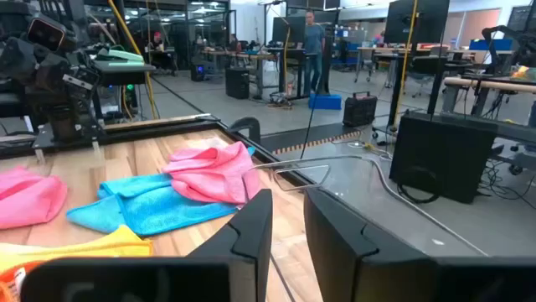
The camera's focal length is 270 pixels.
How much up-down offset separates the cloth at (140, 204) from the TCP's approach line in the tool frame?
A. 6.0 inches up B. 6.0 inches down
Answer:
B. 6.0 inches down
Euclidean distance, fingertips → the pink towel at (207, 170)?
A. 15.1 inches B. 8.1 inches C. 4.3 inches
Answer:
A. 15.1 inches
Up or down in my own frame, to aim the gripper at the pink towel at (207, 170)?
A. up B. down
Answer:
B. down
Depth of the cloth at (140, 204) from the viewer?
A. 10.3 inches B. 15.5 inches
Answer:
B. 15.5 inches
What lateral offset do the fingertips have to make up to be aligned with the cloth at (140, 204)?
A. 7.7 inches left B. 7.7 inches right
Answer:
A. 7.7 inches left
